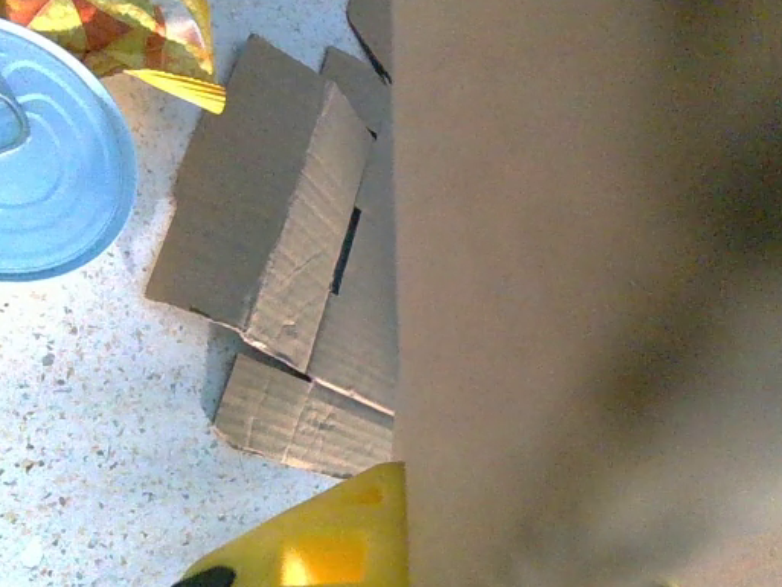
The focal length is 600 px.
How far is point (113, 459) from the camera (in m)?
0.24
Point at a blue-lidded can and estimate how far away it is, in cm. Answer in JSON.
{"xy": [32, 142], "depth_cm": 17.2}
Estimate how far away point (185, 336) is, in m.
0.28
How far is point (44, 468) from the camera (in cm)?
22.2
